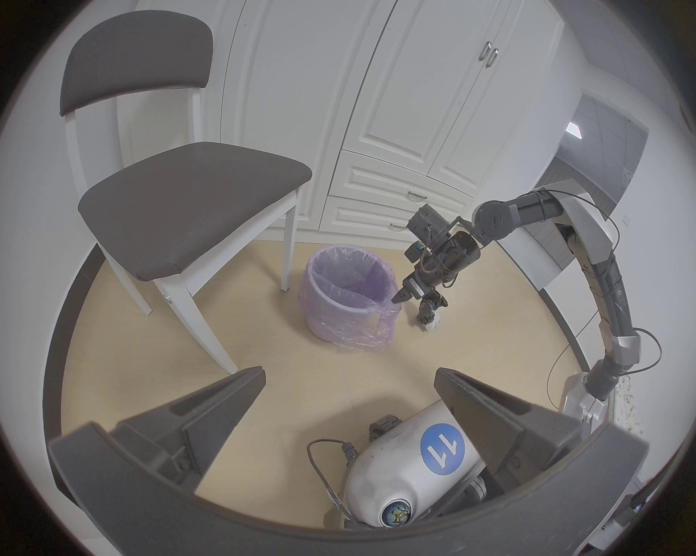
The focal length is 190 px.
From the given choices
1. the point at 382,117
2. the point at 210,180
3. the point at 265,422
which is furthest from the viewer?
the point at 382,117

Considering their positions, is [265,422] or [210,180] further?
[265,422]

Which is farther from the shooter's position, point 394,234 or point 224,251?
point 394,234

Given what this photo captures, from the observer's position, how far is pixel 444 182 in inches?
30.15

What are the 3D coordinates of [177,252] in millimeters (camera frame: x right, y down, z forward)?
(-164, -25, 140)

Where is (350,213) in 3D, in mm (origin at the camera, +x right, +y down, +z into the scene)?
(12, -287, 800)

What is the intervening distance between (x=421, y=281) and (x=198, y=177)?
0.44m

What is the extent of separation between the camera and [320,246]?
2.940 feet

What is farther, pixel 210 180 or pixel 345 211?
pixel 345 211

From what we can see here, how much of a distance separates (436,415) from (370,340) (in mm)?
250

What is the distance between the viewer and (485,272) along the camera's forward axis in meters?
1.31

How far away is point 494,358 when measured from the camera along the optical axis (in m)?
0.75

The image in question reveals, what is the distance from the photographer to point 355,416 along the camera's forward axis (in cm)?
45.8

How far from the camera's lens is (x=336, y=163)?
608 millimetres

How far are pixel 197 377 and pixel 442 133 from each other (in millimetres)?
1163

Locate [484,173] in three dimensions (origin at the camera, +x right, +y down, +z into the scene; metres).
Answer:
(0.698, -0.540, 0.750)

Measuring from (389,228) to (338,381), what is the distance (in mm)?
733

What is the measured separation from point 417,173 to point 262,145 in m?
0.61

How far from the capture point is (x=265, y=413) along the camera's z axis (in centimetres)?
39.6

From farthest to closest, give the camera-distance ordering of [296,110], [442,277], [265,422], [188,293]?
[296,110]
[265,422]
[442,277]
[188,293]

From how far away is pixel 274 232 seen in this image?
2.582 feet

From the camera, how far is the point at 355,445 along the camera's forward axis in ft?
1.32

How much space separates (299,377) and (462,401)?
0.51 metres
